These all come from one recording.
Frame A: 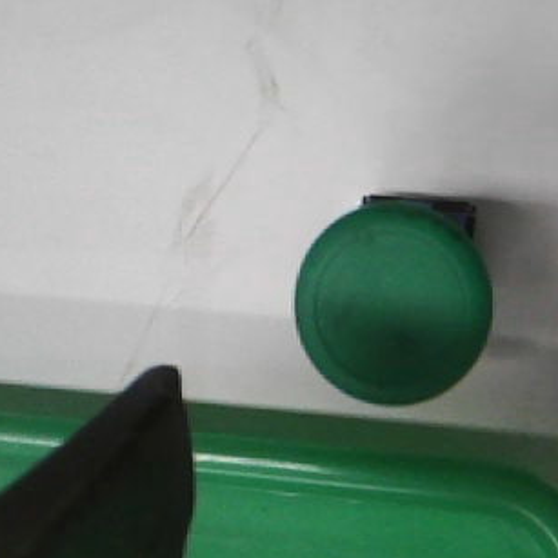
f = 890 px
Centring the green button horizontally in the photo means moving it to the left.
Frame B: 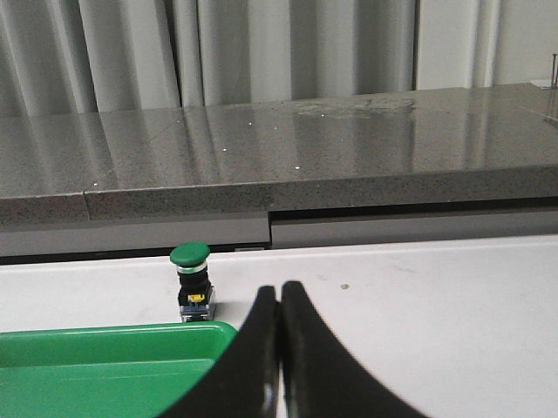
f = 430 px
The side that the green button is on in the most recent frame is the left.
